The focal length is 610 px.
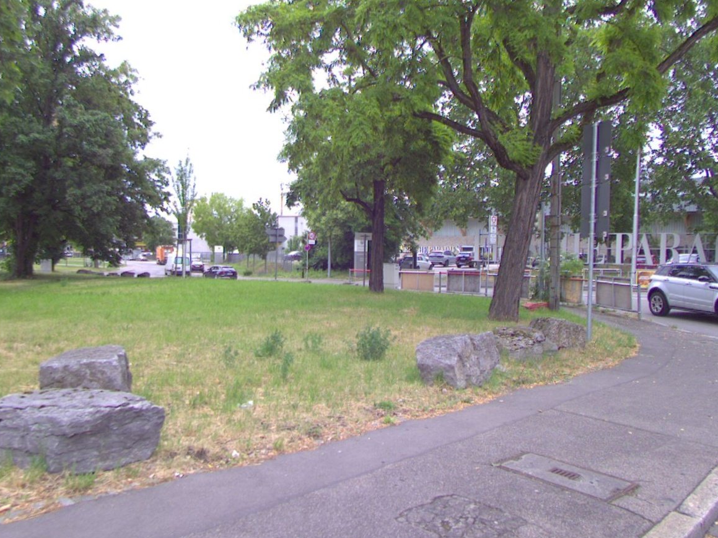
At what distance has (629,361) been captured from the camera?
32.2 ft

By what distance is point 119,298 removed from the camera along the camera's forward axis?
16.5 metres

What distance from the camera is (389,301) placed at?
18220 mm

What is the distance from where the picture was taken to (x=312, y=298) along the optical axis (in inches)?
714

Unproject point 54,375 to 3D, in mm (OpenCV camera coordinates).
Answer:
(-2682, 903, 5178)

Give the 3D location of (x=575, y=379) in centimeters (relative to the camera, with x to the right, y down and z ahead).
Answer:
(264, 131, 785)

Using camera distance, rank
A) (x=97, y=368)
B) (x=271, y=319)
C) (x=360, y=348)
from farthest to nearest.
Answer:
1. (x=271, y=319)
2. (x=360, y=348)
3. (x=97, y=368)

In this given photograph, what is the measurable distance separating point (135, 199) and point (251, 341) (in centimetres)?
2518

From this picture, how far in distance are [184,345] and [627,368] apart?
21.0 ft

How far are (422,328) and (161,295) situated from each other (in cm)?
912

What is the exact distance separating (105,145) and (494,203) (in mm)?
23273

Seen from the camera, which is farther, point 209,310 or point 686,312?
point 686,312

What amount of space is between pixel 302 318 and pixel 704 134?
3445 centimetres

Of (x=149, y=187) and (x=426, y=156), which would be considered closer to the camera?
(x=426, y=156)

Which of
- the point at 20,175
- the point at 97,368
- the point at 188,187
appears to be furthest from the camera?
the point at 188,187

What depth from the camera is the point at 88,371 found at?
5.10 meters

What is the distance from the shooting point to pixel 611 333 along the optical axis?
12.7 metres

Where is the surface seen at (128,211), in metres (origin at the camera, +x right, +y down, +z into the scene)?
(-11.97, -2.88, 30.97)

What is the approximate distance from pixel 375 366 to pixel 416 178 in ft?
54.5

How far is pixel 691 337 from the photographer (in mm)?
13618

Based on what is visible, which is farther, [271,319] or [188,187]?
[188,187]

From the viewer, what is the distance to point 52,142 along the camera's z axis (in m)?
25.2

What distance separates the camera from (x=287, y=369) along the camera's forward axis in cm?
688
